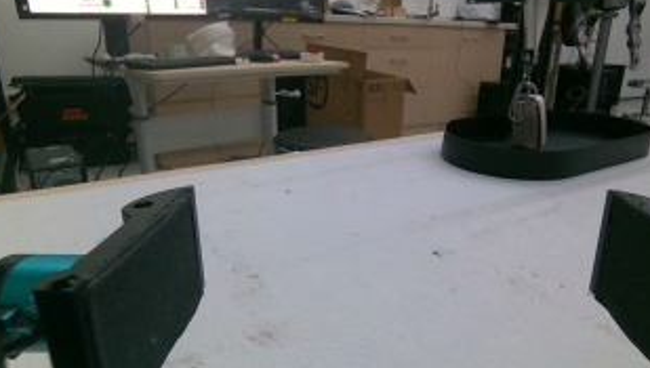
Of pixel [390, 299] and pixel [369, 179], the one with the larger depth is pixel [369, 179].
distance from the tray at [579, 150] to pixel [257, 211] is roughly 0.308 meters
The difference in camera distance, pixel [19, 38] minus the tray at [579, 150], is 1.819 meters.
As the crow flies, pixel [200, 350] to pixel [19, 38] is 2.591 meters.
Measured point to point, pixel [30, 137] and pixel [15, 34] are 0.679 meters apart.
The depth gap between pixel [200, 350] and the farther pixel [257, 211] is 0.172 meters.
From where the picture was taken, pixel [15, 34] is about 2.231 meters away.
